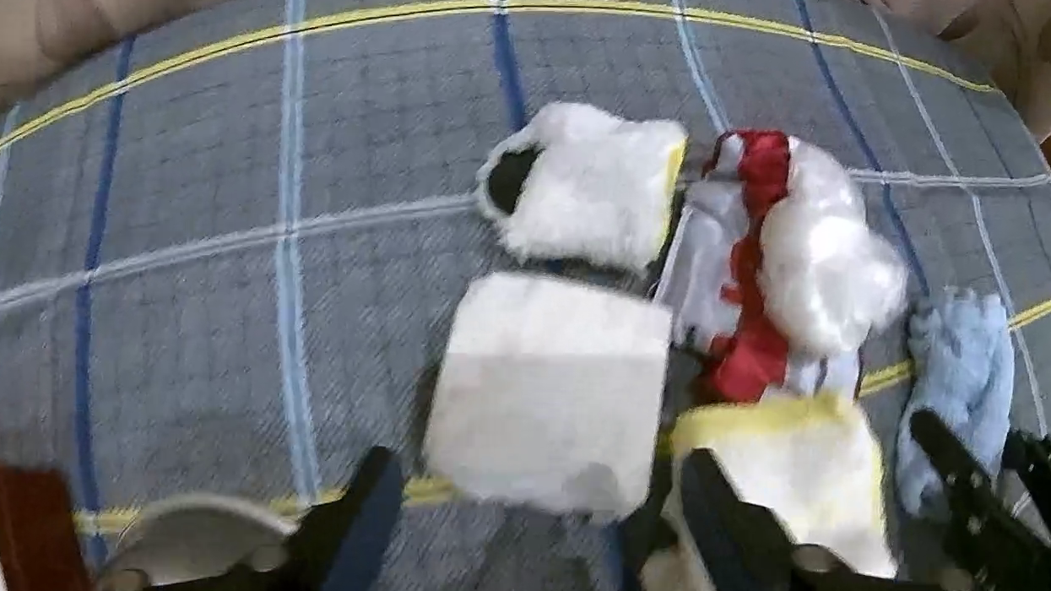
width of the white cloth located at 545,408 ... 2.7 in
